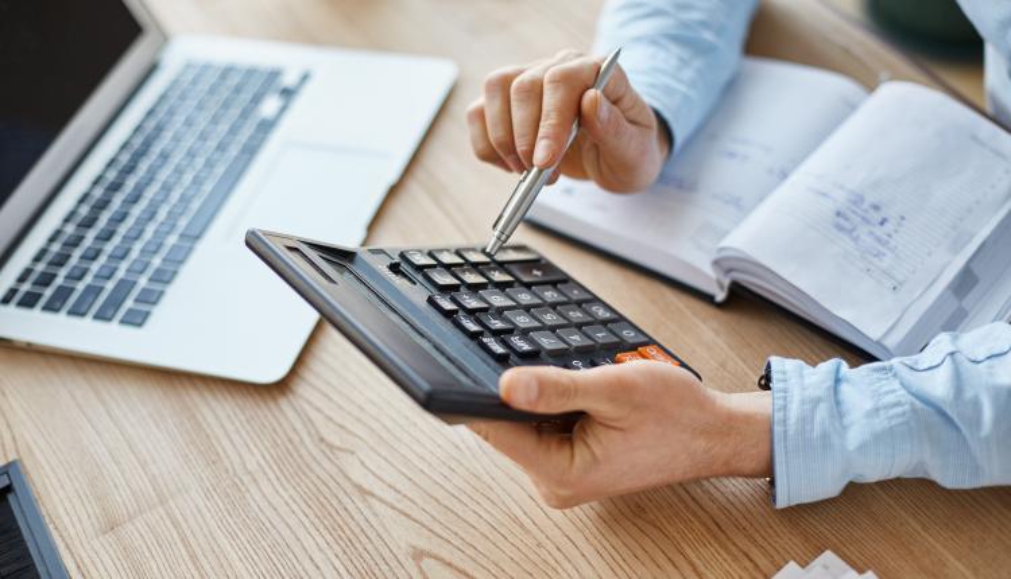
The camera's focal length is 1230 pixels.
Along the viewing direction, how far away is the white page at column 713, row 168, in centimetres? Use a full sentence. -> Measured from the camera, the white page at column 713, row 168 is 61.1 centimetres away.
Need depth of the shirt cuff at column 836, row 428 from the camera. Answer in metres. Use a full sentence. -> The estimated depth of the shirt cuff at column 836, row 428 from the camera is 0.483 metres.
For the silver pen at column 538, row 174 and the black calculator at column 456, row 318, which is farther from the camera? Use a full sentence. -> Of the silver pen at column 538, row 174 and the black calculator at column 456, row 318, the camera is farther from the silver pen.
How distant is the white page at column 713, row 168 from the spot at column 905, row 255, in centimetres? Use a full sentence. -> The distance from the spot at column 905, row 255 to the white page at column 713, row 168 is 11.1 centimetres.
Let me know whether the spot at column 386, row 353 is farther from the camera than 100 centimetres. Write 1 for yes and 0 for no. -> 0
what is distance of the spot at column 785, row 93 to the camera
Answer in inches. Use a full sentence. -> The depth of the spot at column 785, row 93 is 25.2 inches.
